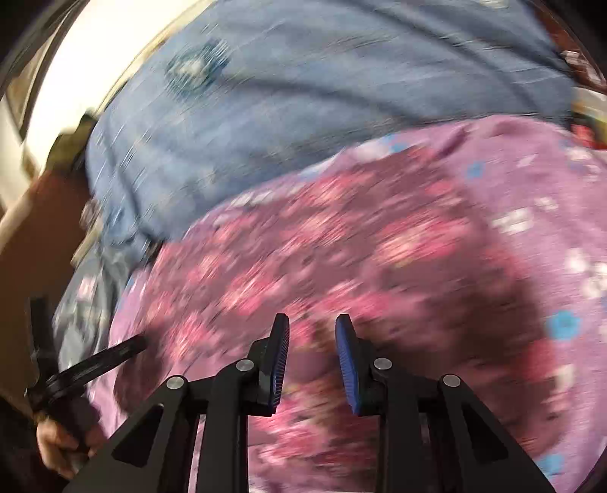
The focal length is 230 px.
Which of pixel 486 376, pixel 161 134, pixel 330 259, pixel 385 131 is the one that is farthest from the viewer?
pixel 161 134

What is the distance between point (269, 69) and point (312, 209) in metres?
0.247

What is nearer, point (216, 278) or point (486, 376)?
point (486, 376)

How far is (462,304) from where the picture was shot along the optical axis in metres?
0.115

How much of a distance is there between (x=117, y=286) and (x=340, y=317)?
1.791ft

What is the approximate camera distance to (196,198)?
407 millimetres

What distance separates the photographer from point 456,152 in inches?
8.48

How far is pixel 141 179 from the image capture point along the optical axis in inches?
16.39

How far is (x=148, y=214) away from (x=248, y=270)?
15.97 inches

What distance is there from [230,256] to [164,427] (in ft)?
0.696

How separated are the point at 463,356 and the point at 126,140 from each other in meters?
0.665

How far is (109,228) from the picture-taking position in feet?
1.575

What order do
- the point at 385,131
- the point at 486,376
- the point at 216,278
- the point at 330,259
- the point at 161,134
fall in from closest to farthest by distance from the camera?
the point at 486,376 → the point at 330,259 → the point at 216,278 → the point at 385,131 → the point at 161,134

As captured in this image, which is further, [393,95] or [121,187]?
[121,187]

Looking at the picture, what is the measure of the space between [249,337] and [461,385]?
5.42 inches

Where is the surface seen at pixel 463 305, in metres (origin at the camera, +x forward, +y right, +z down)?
(0.114, 0.093, 0.028)

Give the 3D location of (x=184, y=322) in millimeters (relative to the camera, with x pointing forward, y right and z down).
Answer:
(204, -123, 64)

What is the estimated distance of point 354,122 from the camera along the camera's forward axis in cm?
29.4

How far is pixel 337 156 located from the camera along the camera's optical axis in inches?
12.09

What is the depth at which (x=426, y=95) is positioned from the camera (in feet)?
0.788

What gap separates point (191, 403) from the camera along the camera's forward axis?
6.2 cm

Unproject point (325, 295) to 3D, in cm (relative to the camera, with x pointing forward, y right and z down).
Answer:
(16.2, 1.3, 2.6)

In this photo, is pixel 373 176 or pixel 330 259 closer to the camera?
pixel 330 259
